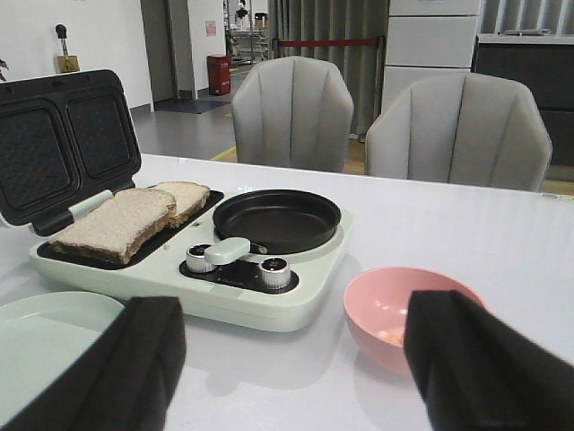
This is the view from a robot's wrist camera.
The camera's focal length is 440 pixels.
What distance is the surface at (39, 278) from the camera at?
Answer:
57.4 centimetres
Range to the surface at (57, 97)?
Answer:
58.3 centimetres
The surface at (436, 405) is how far from the camera?
Answer:
8.4 centimetres
From the camera's point of view, is the surface at (474, 206) or the surface at (311, 153) farther away?
Answer:
the surface at (311, 153)
Find the depth of the surface at (237, 307).
Answer:
43.0 centimetres
What's the distance from my viewpoint to the surface at (90, 330)?
Answer:
46.8 centimetres
